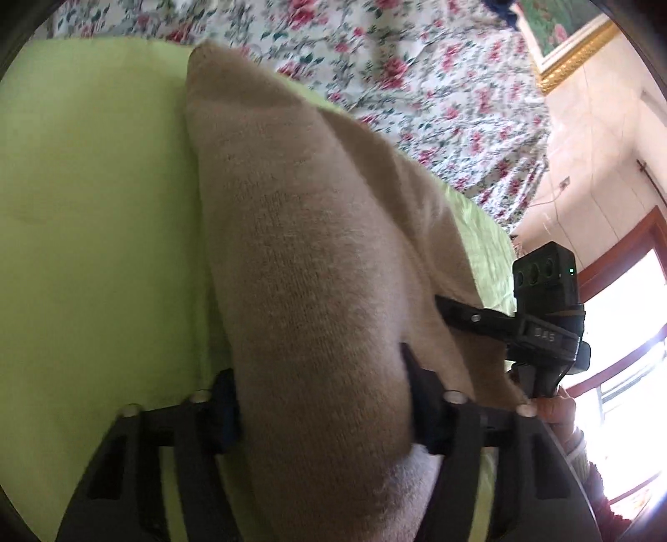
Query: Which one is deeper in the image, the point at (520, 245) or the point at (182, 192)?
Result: the point at (520, 245)
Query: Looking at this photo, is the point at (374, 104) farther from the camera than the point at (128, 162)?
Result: yes
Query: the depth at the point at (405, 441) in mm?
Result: approx. 76 mm
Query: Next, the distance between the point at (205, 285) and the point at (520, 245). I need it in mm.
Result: approx. 2120 mm
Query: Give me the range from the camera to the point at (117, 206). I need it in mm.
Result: approx. 100 mm
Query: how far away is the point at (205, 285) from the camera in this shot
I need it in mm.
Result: approx. 125 mm
